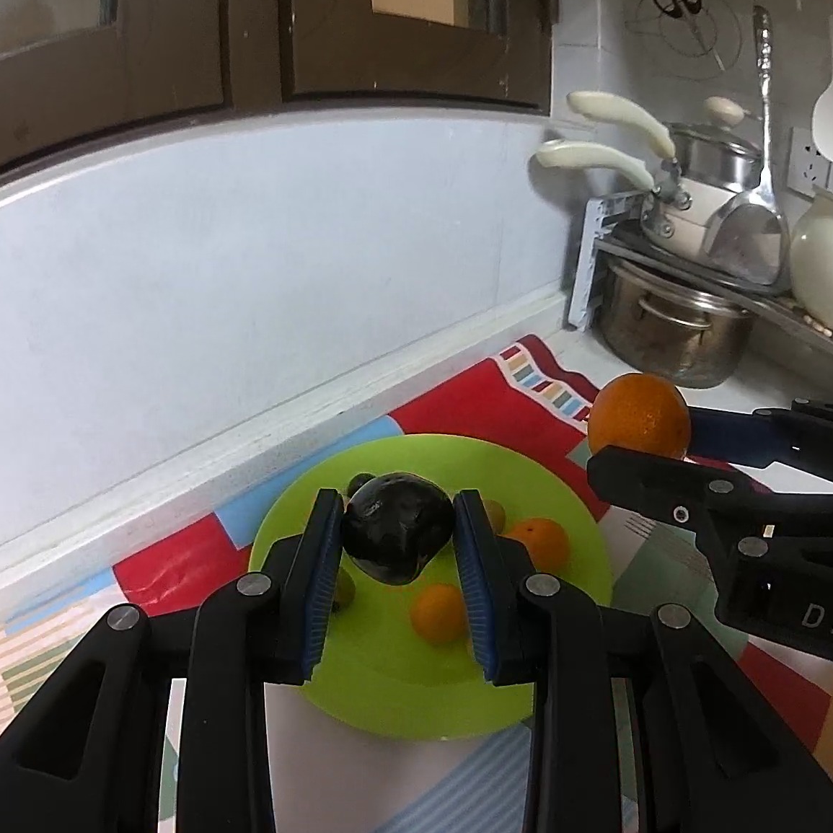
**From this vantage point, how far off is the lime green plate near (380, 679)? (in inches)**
7.7 inches

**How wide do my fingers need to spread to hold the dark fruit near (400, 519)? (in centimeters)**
2.5 centimeters

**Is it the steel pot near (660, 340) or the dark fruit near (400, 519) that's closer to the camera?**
the dark fruit

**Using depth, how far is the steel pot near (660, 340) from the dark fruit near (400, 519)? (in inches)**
16.5 inches

